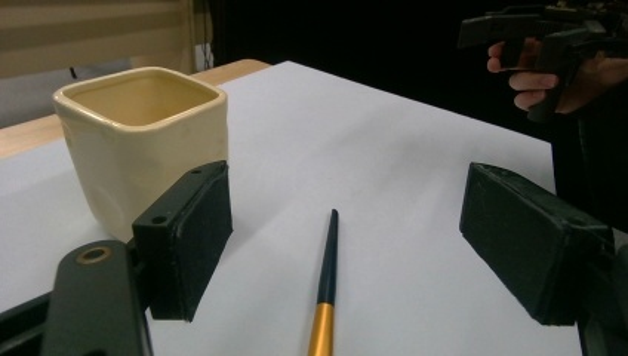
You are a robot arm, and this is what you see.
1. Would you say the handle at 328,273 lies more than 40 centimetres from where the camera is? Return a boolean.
false
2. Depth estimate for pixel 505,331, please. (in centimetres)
22.9
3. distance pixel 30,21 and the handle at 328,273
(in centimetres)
157.7
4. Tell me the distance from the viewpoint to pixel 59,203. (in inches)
10.6
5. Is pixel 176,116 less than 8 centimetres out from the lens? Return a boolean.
false
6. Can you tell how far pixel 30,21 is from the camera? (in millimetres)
1194
